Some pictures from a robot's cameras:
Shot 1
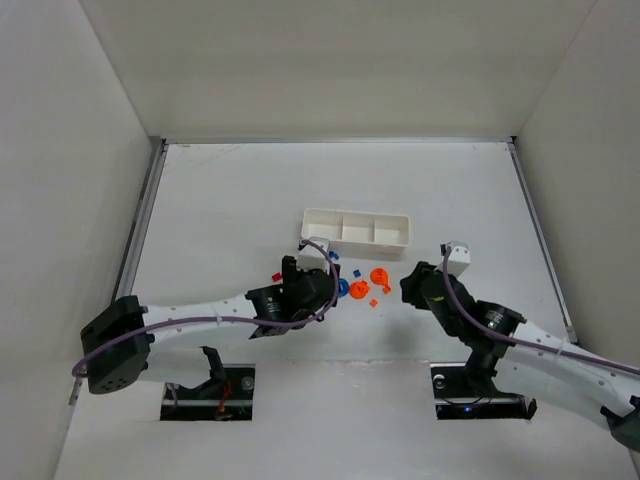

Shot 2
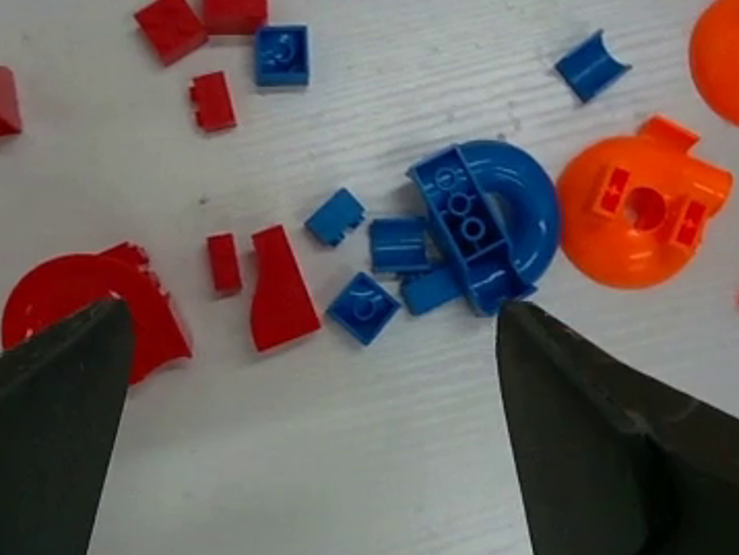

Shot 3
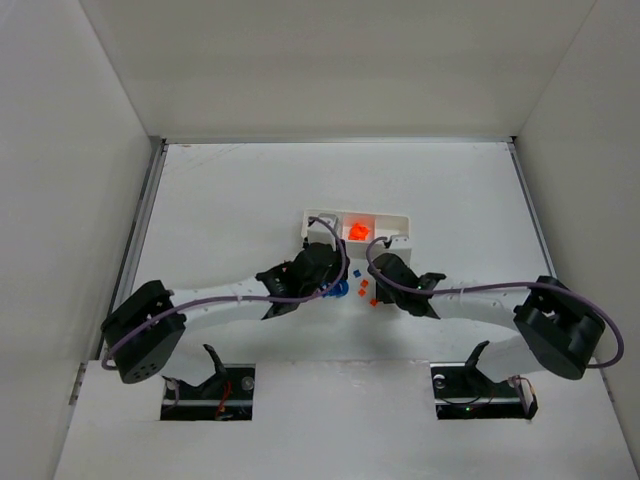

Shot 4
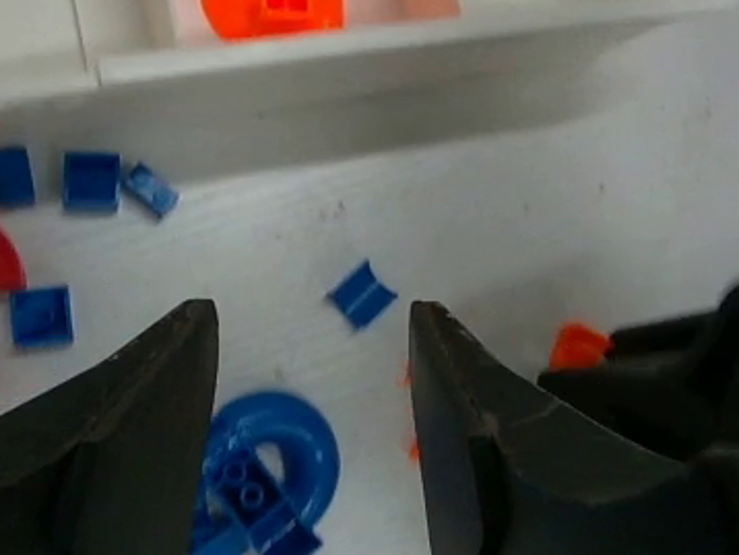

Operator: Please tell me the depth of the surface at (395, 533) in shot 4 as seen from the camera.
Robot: About 25.6 cm.
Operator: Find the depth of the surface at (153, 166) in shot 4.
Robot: About 24.6 cm.
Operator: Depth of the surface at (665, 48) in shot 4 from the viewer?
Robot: About 31.3 cm.
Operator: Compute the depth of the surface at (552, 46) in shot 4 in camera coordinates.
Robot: About 25.5 cm.
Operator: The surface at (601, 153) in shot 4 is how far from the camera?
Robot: About 29.8 cm.
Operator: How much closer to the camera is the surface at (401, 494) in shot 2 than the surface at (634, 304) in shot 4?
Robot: 5.5 cm.
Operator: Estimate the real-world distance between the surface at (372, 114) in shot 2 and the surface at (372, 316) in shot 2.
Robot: About 6.2 cm.
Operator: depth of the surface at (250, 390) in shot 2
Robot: About 23.8 cm.
